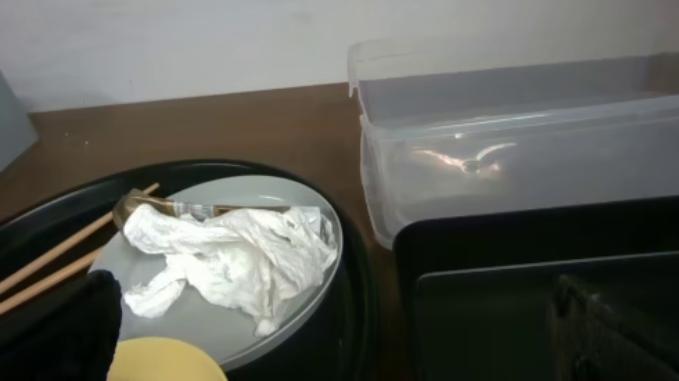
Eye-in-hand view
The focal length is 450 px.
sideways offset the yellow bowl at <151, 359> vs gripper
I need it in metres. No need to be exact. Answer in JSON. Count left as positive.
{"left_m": 0.09}
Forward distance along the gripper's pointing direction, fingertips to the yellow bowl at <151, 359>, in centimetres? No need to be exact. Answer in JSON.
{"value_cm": 9}
